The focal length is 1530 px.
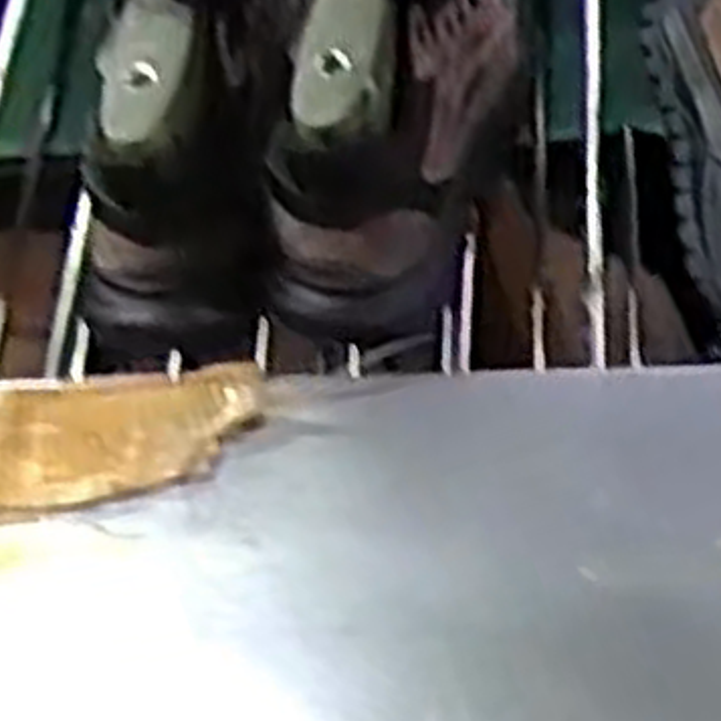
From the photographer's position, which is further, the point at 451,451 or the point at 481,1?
the point at 481,1

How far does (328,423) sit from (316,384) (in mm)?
23

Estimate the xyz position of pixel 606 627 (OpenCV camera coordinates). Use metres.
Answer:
(0.106, 0.116, 0.653)

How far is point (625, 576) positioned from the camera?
2.183 ft

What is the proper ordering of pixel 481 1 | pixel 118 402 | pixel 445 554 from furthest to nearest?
1. pixel 481 1
2. pixel 118 402
3. pixel 445 554

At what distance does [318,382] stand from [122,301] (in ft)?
0.355

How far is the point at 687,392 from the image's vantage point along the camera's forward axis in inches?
28.37

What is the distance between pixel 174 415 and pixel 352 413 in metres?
0.085

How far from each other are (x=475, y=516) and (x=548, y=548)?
1.53 inches

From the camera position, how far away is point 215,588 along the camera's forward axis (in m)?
0.706

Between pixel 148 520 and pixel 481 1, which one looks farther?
pixel 481 1

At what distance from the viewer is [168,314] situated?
0.793 m

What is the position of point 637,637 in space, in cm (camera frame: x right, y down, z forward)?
(11.9, 11.9, 64.8)

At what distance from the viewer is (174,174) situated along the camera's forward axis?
2.432 ft

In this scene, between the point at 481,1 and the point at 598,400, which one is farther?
the point at 481,1

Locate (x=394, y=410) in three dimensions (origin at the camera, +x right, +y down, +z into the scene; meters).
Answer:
(0.017, 0.025, 0.744)

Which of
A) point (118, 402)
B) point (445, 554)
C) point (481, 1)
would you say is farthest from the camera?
point (481, 1)

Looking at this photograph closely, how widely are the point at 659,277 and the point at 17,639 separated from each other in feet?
3.008

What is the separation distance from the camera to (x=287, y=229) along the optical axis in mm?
765

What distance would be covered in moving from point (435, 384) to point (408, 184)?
100 mm

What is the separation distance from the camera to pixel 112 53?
0.778 m

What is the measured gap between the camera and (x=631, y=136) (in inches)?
53.84

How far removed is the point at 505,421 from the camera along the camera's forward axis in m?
0.719
